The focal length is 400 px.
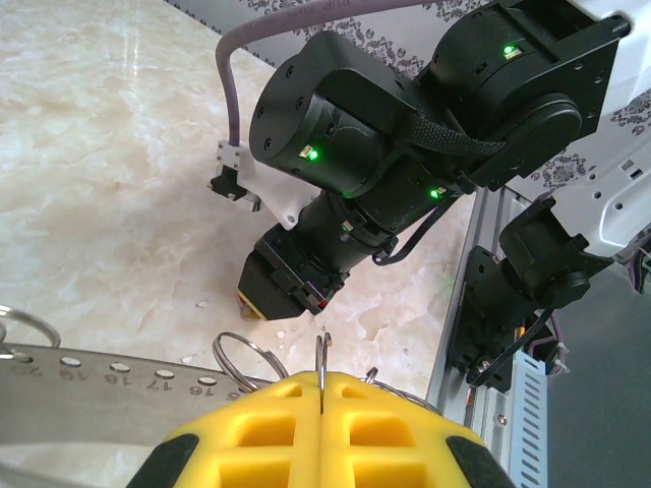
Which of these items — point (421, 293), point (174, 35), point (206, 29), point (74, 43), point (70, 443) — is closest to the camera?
point (70, 443)

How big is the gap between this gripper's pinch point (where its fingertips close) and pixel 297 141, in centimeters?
12.2

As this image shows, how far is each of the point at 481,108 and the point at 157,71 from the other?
48.5 cm

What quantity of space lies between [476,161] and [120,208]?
320 millimetres

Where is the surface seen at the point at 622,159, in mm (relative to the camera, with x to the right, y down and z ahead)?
(247, -72, 322)

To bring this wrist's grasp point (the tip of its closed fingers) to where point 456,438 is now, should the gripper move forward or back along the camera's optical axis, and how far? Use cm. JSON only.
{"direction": "back", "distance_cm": 3.0}

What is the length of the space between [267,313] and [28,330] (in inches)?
6.69

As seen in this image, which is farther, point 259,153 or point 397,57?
point 397,57

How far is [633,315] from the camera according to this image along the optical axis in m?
0.58

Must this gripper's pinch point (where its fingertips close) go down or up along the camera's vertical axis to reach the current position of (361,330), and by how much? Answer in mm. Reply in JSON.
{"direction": "down", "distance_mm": 47}

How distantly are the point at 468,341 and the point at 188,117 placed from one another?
1.381 ft

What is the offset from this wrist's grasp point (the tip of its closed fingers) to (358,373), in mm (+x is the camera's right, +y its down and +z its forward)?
(35, 79, 264)

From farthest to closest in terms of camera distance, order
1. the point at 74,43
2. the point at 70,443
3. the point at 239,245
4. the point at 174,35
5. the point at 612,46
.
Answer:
1. the point at 174,35
2. the point at 74,43
3. the point at 239,245
4. the point at 70,443
5. the point at 612,46

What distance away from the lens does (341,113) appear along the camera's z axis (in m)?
0.18

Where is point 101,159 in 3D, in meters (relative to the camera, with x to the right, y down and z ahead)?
(-0.222, -0.090, 0.406)

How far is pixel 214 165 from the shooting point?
1.513 feet

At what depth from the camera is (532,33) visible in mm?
187

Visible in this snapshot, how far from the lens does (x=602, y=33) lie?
175mm

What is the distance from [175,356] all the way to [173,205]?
0.16 metres

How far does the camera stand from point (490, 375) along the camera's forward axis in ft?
1.30

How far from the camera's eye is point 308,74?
183 mm

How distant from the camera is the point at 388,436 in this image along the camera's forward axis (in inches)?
2.89

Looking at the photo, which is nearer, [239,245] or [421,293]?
[239,245]

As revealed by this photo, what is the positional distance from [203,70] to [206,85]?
40 millimetres

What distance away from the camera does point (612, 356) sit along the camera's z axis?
1.652 feet

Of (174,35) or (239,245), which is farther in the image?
(174,35)

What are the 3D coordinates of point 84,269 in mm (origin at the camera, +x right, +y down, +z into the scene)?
(-192, 18, 326)
